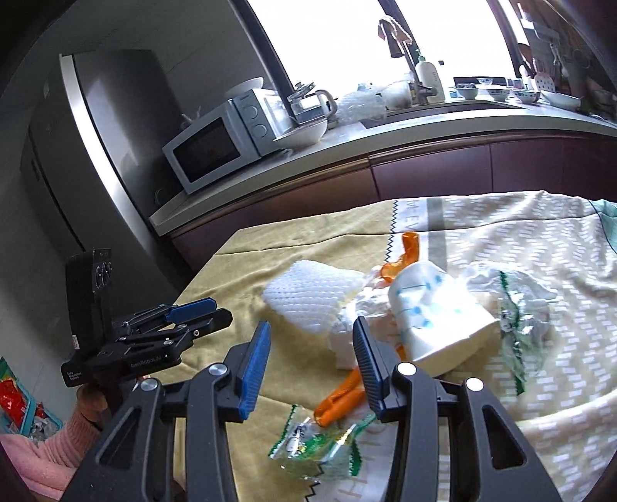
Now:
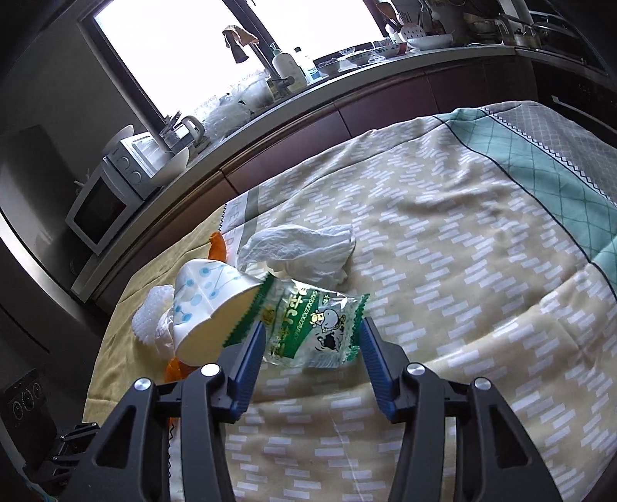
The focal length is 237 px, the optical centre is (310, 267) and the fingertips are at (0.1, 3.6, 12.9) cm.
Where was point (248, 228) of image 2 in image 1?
[435, 239]
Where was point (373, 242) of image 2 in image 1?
[560, 304]
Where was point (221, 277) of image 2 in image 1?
[462, 294]
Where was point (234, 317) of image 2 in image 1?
[480, 342]
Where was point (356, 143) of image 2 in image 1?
[535, 199]
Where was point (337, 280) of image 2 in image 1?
[544, 330]
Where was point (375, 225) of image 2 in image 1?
[560, 289]
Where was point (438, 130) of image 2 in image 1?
[594, 219]
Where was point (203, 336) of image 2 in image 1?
[457, 352]
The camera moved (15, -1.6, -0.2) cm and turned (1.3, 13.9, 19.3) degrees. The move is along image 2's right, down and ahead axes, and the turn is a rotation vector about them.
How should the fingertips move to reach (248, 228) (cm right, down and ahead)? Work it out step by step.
Same point in image 1: (435, 239)
Lens distortion: too large to triangulate
Depth ≈ 29.6 cm
Right of the camera ≈ -8.0 cm
Down from the camera ≈ -5.1 cm
From the fingertips = (right, down, depth) - fingertips = (-8.0, -5.1, 29.6) - (0.1, 3.6, 12.9) = (-8.1, -8.7, 16.7) cm
Would the fingertips close on that exact spot? no
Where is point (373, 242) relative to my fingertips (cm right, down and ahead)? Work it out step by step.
Same point in image 1: (560, 304)
Lens distortion: too large to triangulate
Depth ≈ 17.9 cm
Right of the camera ≈ 4.9 cm
Down from the camera ≈ -2.0 cm
From the fingertips = (right, down, depth) - fingertips = (4.9, -2.0, 17.9) - (0.1, 3.6, 12.9) = (4.8, -5.6, 5.0) cm
Would the fingertips close on that exact spot? no
